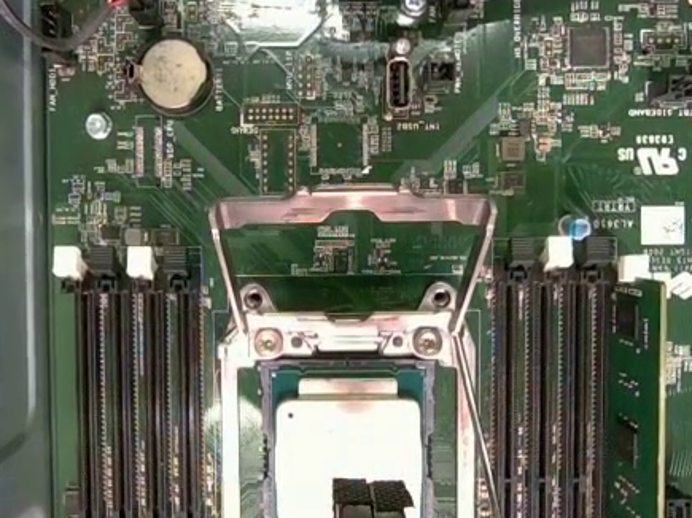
Operator: What distance separates the spot at 172,132 from the camera? Answer in millimetres. Roughly is fine.
Robot: approximately 186 mm
Operator: How far is the spot at 358,97 located from the spot at 501,204? Answer in millimetres. Roughly is fine.
Robot: approximately 53 mm
Operator: I need to know: is the spot at 528,461 over 400 mm from the camera?
Robot: no
Operator: Depth reading at the spot at 382,363? Answer in millimetres. Roughly is fine.
Robot: approximately 185 mm
